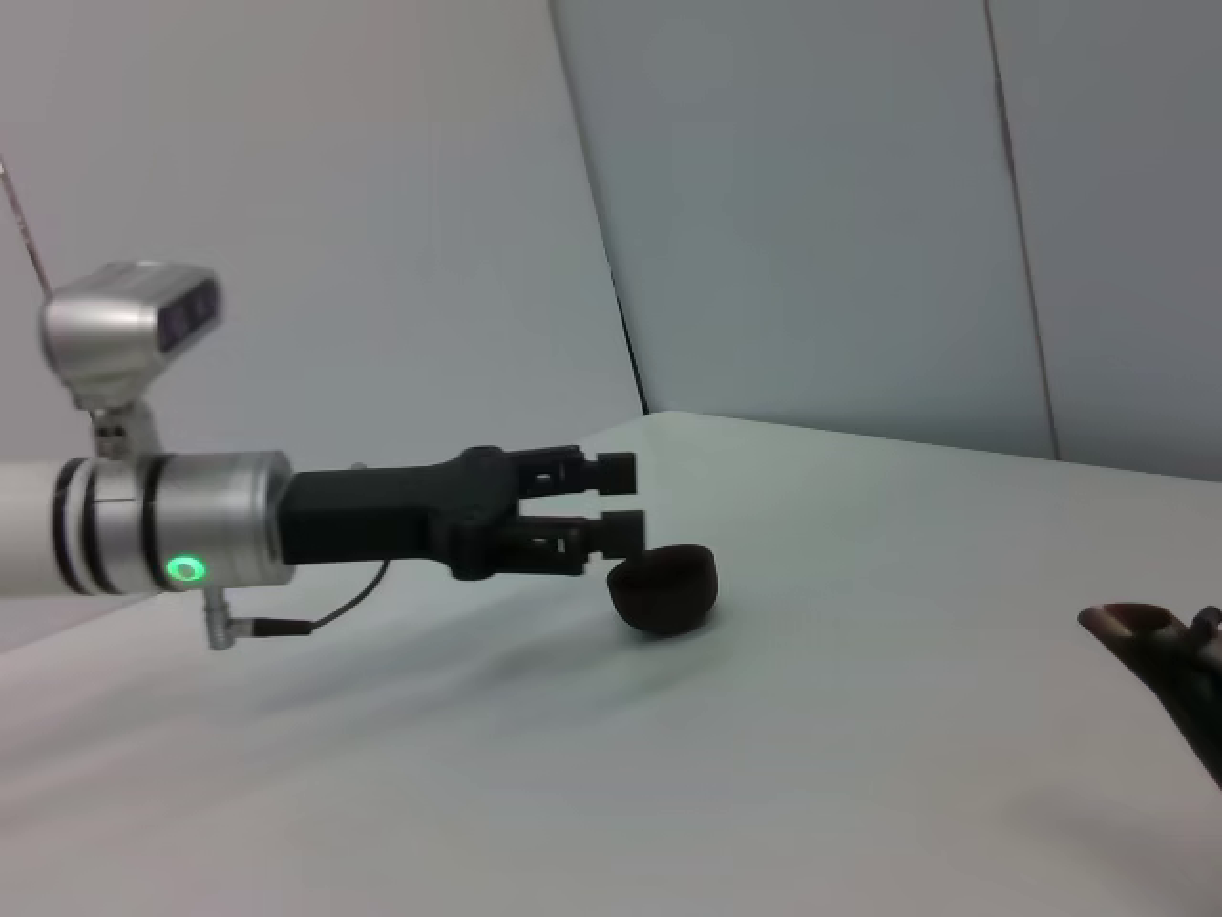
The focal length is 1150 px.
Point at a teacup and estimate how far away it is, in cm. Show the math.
Pixel: (663, 591)
Edge pixels: (616, 605), (716, 580)
Apparent size = √((716 - 616)² + (605 - 580)²) = 103 px
Physical size ≈ 4.7 cm
Distance = focal length × physical size / apparent size = 1150 × 4.7 / 103 = 52.5 cm
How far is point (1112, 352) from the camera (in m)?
0.598
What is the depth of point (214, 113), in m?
0.786
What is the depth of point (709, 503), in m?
0.702
